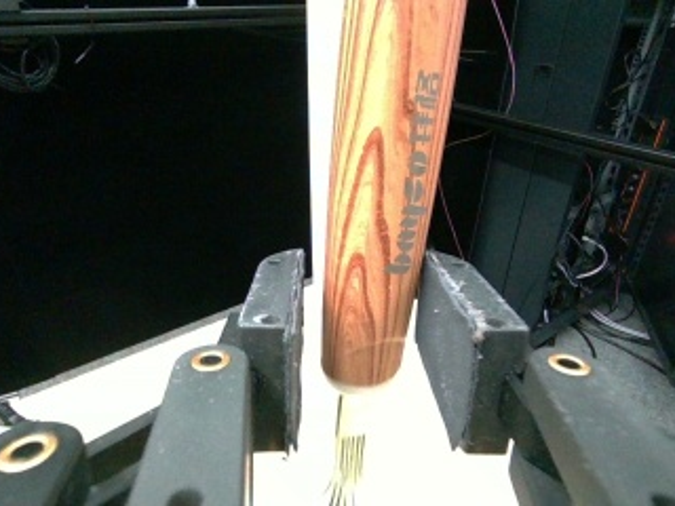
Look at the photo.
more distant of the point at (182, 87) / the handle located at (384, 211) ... point at (182, 87)
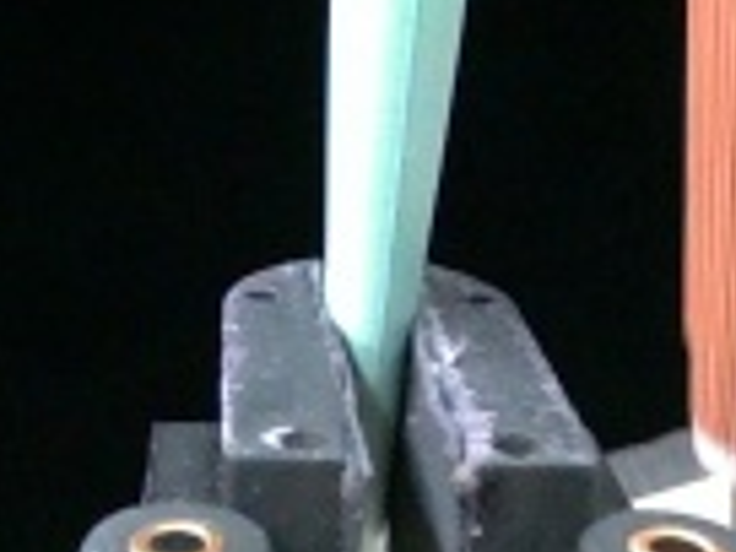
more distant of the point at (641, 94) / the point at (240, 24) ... point at (641, 94)
